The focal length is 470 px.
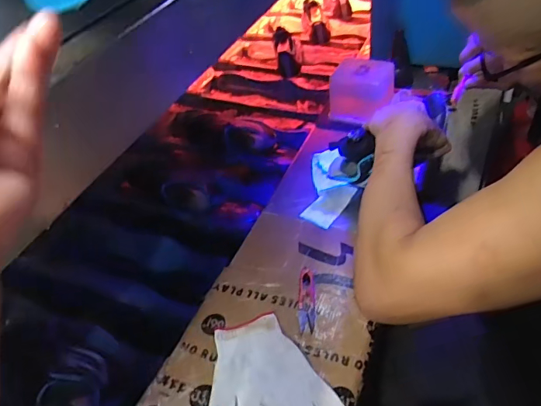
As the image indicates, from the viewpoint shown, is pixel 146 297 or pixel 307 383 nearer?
pixel 307 383

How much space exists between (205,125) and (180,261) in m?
0.490

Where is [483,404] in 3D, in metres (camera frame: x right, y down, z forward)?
(0.316, 0.298, 0.695)

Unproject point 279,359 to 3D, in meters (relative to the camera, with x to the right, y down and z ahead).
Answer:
(0.012, 0.200, 0.605)

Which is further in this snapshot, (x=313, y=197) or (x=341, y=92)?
(x=341, y=92)

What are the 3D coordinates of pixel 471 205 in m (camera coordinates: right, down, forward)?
(0.193, 0.002, 0.441)

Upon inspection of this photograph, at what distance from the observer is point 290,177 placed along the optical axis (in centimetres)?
88.8

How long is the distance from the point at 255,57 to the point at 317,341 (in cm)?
101.5

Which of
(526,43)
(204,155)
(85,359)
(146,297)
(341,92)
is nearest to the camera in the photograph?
(526,43)

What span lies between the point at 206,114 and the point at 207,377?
0.708 m

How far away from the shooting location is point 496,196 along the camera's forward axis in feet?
1.396

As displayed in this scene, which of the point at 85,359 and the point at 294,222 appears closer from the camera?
the point at 85,359

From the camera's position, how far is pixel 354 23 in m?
1.431

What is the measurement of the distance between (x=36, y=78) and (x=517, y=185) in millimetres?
384

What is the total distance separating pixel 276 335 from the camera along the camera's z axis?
0.631 metres

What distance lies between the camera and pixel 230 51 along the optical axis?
1.354 metres

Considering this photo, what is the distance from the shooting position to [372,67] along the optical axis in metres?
0.936

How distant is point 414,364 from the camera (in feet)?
2.523

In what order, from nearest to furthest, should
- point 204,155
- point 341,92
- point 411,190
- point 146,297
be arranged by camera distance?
point 411,190, point 146,297, point 341,92, point 204,155

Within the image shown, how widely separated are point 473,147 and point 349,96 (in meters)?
0.453

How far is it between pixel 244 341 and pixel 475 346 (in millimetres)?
346

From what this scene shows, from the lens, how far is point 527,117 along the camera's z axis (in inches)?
50.05

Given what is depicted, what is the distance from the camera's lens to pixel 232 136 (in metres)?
1.001
